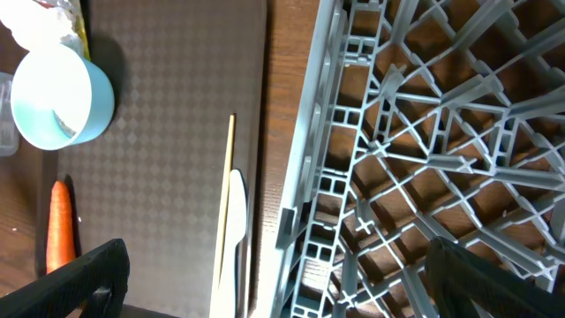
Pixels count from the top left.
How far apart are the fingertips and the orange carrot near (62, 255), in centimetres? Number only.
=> 38.6
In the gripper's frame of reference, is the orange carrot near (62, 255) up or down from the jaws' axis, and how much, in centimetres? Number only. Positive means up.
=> -18.8
